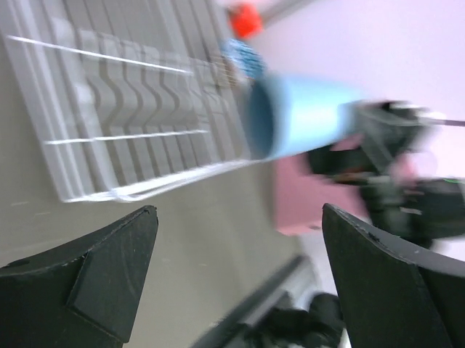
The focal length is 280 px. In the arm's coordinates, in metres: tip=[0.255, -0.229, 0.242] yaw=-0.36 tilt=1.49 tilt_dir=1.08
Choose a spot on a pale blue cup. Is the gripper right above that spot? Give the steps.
Pale blue cup: pixel (296, 114)
Where the gripper would land: (39, 266)
Gap right in the image ~ 0.049 m
Gap up in the image ~ 0.094 m
Image right, in the arm's axes = (cos(yaw), sin(yaw)) = (cos(-0.36), sin(-0.36)) = (0.936, -0.352)
Image up, in the arm's axes = (-sin(yaw), cos(yaw)) = (0.352, 0.936)
Move = gap right * image right + gap up * image up = 0.049 * (0.936, -0.352) + 0.094 * (0.352, 0.936) = (0.079, 0.071) m
Goal = tip + move = (0.255, -0.229) + (0.079, 0.071) = (0.334, -0.158) m
Length of the move = sqrt(0.079**2 + 0.071**2) = 0.106 m
Lined up (within 0.02 m)? 0.106 >= 0.02, so no
